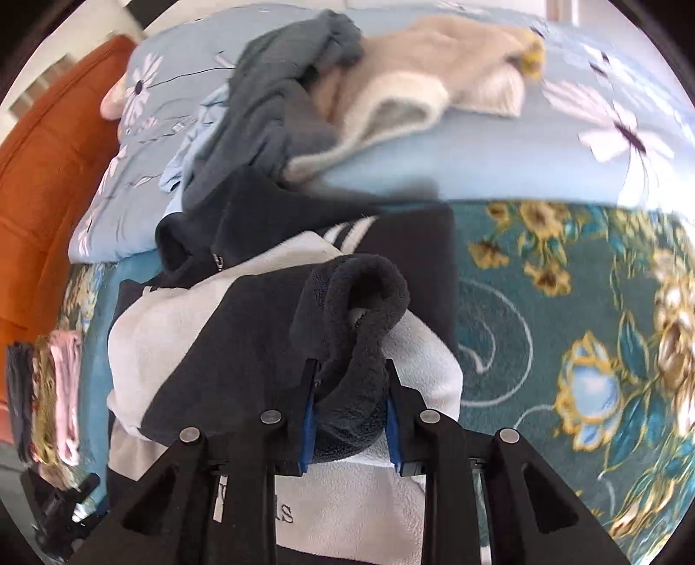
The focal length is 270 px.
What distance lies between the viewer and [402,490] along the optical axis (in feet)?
0.428

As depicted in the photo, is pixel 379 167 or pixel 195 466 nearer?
pixel 195 466

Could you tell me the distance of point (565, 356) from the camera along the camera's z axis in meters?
0.140

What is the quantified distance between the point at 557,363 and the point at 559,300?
48mm

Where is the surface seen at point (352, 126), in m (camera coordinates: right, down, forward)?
(0.004, -0.132, 0.174)

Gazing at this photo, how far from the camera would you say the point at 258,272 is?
182 mm

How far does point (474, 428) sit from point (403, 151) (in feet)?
0.704

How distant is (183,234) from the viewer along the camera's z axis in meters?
0.225

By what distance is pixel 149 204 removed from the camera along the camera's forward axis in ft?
1.042

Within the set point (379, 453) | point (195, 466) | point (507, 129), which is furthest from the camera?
point (507, 129)

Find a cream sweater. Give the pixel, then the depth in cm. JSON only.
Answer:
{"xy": [417, 87], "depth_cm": 14.3}

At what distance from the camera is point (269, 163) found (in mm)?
178

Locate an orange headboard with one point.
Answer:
(48, 174)

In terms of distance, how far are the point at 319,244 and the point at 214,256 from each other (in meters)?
0.110

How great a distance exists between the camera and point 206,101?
0.961 feet

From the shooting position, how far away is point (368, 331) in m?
0.119

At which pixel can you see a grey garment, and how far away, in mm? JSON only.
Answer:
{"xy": [278, 87], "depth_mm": 162}

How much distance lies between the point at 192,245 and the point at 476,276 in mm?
258

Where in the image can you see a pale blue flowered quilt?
(565, 152)

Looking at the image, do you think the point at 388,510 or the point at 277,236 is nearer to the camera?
the point at 388,510

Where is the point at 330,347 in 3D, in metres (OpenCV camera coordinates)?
(-0.008, 0.023, 0.124)
